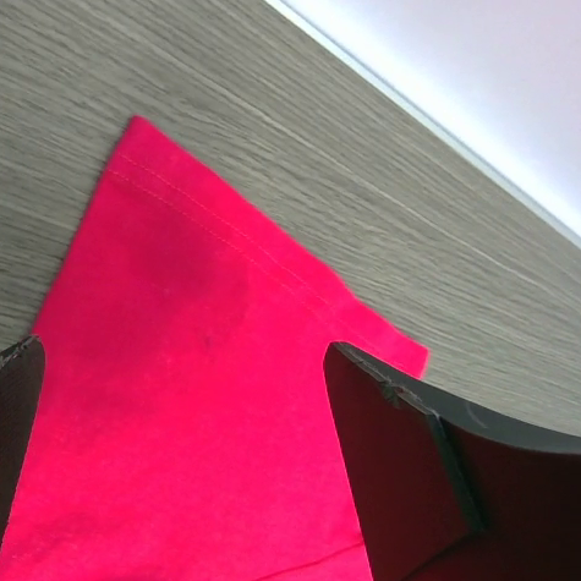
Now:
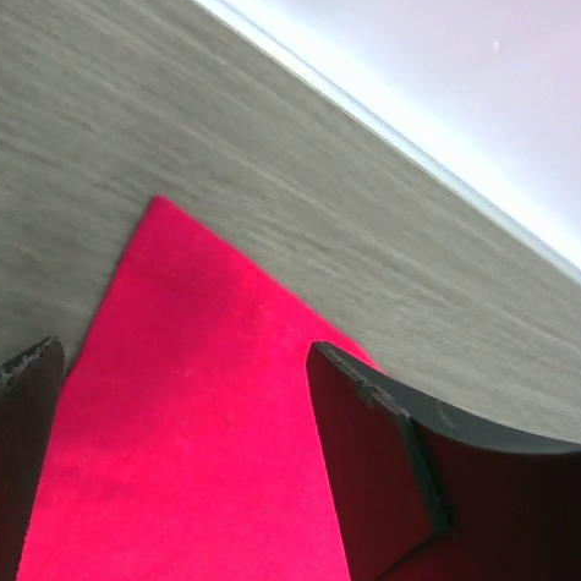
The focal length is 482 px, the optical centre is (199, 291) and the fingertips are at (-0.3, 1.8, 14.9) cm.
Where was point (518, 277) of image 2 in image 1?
[490, 216]
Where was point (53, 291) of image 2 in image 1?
[34, 205]
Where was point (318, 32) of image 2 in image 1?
out of view
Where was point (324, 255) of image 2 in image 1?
[299, 184]
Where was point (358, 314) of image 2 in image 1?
[333, 244]
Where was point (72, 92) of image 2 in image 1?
[49, 11]
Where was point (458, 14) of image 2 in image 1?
out of view
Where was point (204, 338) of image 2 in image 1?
[183, 257]
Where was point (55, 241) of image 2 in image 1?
[36, 157]
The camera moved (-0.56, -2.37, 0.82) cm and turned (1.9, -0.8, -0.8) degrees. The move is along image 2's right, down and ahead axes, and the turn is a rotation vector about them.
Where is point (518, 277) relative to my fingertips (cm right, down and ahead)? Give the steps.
Match in image 1: (490, 216)
Lens distortion: small
Without the rotation = (490, 216) rotated by (-1.9, 0.8, 0.8) degrees = (499, 236)
Disparity in y = 236 - 277 = -41 px
Pixels from centre = 236 - 291 = -55 px
Depth = (focal length * move down - pixels from centre * move ahead) / disparity = (482 * (-2.37) - (-55) * 0.82) / (-41) = (-1142.34 - (-45.1)) / (-41) = -1097.24 / (-41) = 26.8 cm
Right of the camera ≈ 17.9 cm
Down from the camera ≈ -0.8 cm
From the fingertips = (right, down, depth) - fingertips = (17.9, -0.8, 26.8) - (-0.3, 1.8, 14.9) = (18.2, -2.6, 11.9) cm
Between the fingers? no
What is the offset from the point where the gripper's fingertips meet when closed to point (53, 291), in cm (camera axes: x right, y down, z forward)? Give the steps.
Match in image 1: (34, 205)
Lens distortion: small
Without the rotation = (34, 205) rotated by (-1.9, 0.8, 0.8) degrees = (43, 220)
Disparity in y = 220 - 291 = -71 px
Pixels from centre = 220 - 291 = -71 px
Depth = (focal length * move down - pixels from centre * move ahead) / disparity = (482 * (-2.37) - (-71) * 0.82) / (-71) = (-1142.34 - (-58.22)) / (-71) = -1084.12 / (-71) = 15.3 cm
Right of the camera = (x - centre x) * depth / focal length = (53 - 199) * 15.3 / 482 = -4.6 cm
Down from the camera = (y - centre y) * depth / focal length = (291 - 291) * 15.3 / 482 = 0.0 cm
From the fingertips = (right, down, depth) - fingertips = (-4.6, 0.0, 15.3) - (-0.3, 1.8, 14.9) = (-4.3, -1.8, 0.4) cm
Between the fingers? no
